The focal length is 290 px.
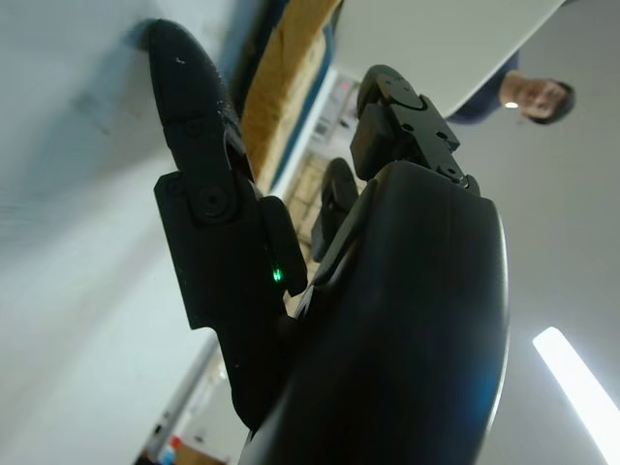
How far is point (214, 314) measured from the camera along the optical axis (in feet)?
0.243

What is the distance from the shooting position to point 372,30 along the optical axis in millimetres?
283

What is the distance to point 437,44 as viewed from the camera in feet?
0.892

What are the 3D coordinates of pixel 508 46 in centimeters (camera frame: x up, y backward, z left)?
(15.9, -25.0, -17.9)

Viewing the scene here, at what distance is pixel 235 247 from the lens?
0.248ft

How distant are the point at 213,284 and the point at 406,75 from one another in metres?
0.330

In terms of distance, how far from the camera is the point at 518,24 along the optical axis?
0.231m

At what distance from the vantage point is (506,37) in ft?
0.799

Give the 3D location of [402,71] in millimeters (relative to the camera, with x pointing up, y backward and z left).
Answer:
(170, -313, -108)

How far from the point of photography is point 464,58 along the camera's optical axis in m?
0.275

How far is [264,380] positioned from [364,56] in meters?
0.337

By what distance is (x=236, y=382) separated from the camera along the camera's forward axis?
7.3cm

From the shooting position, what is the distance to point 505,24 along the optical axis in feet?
0.773

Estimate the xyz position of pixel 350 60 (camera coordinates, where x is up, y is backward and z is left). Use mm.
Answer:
(188, -326, -54)
